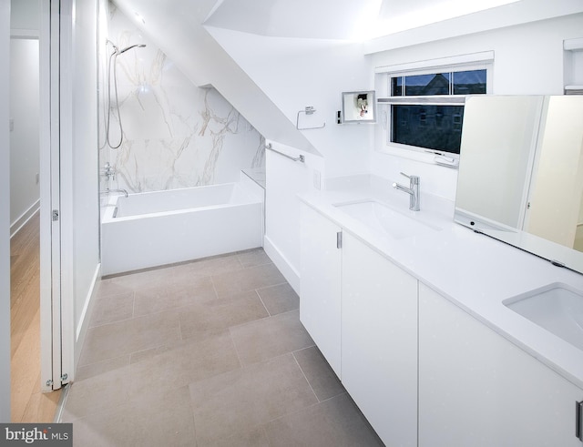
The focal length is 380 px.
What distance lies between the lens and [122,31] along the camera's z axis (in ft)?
12.8

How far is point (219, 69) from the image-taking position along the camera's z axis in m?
2.62

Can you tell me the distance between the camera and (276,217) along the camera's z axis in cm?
338

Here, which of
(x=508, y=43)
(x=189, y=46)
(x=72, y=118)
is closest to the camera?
(x=508, y=43)

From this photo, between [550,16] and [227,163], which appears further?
[227,163]

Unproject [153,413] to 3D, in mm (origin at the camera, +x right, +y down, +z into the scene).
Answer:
(-658, 908, 1791)

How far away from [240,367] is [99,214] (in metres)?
1.95

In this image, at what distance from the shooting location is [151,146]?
423cm

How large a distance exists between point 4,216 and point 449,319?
127 cm

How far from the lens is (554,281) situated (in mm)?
1160

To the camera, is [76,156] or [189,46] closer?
[76,156]

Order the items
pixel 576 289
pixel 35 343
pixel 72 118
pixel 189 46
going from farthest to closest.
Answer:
pixel 189 46, pixel 35 343, pixel 72 118, pixel 576 289

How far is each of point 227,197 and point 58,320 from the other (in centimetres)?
288

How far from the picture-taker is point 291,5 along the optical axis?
191cm

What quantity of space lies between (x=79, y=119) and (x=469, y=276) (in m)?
2.25

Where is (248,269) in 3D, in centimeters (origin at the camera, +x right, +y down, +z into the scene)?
(-39, 42, 337)

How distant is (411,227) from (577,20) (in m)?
1.00

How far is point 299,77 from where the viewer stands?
88.4 inches

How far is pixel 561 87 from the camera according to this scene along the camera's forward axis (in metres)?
1.31

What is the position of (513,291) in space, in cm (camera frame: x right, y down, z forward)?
(65, 20, 110)

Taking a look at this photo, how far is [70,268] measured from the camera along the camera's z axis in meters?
1.97

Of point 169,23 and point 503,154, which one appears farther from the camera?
point 169,23

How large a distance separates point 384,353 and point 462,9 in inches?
59.5
